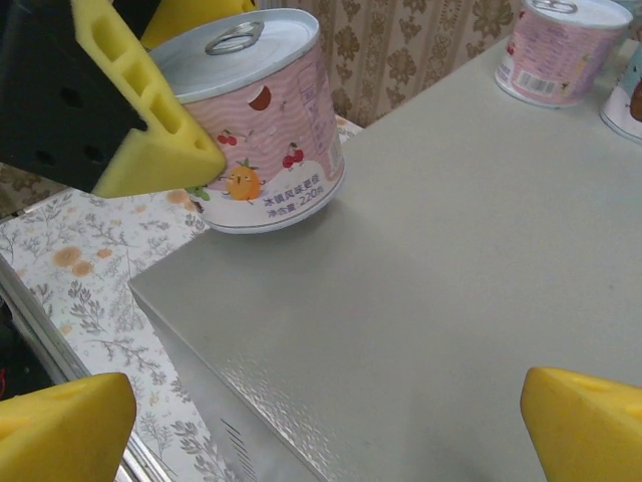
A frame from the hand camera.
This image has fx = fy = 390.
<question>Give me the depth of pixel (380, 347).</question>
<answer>About 6.4 inches.</answer>
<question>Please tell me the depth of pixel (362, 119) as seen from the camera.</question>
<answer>About 36.1 inches.</answer>
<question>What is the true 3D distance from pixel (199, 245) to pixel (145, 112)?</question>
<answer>About 3.6 inches.</answer>
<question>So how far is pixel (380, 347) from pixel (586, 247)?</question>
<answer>About 5.2 inches.</answer>
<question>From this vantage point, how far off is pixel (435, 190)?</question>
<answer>About 9.1 inches.</answer>
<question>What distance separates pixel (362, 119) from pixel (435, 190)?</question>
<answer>About 28.8 inches.</answer>
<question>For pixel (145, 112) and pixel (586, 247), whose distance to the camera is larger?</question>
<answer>Pixel (586, 247).</answer>
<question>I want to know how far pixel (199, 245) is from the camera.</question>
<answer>About 7.6 inches.</answer>
